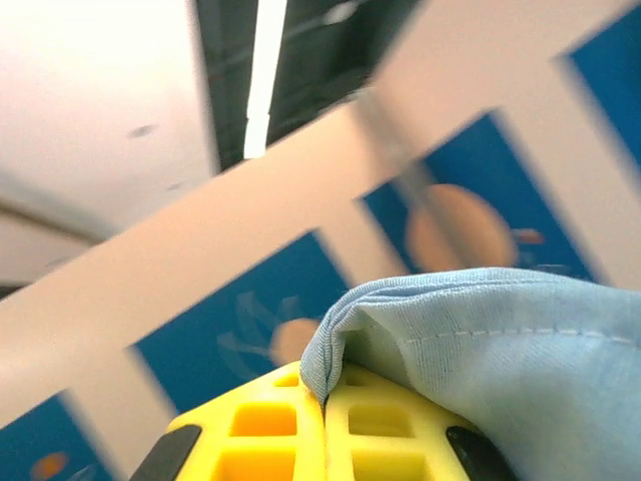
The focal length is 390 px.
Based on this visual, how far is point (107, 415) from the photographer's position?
2.514ft

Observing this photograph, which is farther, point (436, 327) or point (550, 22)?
point (550, 22)

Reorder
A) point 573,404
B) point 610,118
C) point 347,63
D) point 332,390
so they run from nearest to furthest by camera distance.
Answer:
point 573,404 → point 332,390 → point 610,118 → point 347,63

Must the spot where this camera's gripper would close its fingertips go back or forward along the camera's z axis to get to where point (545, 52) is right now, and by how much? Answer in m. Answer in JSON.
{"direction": "forward", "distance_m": 0.407}

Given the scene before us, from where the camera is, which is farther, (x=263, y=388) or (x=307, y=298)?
(x=307, y=298)

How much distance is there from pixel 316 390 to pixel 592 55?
0.559 m

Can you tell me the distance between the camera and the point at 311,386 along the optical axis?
0.074 metres

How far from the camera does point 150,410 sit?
0.774 m

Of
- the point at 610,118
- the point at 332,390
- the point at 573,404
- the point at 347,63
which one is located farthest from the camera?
the point at 347,63

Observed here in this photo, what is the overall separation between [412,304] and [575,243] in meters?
0.653

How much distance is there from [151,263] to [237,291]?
0.183 metres

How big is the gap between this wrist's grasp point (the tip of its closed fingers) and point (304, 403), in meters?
0.024

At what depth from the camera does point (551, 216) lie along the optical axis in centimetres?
61.6

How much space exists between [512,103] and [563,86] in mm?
79

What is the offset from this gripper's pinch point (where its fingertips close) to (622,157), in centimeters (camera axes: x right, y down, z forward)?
(37.5, -13.6, 38.8)

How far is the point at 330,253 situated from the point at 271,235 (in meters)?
0.126

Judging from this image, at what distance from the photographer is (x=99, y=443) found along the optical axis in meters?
0.762

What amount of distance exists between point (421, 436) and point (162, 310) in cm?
80.6

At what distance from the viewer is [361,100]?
840mm

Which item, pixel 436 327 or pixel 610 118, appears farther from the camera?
pixel 610 118

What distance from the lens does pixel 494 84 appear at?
58.7cm

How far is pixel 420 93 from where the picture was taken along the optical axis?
0.731 meters

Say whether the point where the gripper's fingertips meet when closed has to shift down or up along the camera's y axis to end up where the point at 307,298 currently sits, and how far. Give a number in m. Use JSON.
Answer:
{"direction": "down", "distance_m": 0.084}

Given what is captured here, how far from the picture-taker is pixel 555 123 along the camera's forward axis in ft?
1.757

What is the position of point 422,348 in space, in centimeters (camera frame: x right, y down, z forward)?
(1.8, 1.9, 6.9)

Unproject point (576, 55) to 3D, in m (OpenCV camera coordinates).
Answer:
(0.313, -0.224, 0.472)

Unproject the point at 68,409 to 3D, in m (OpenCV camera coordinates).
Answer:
(-0.488, 0.329, 0.760)
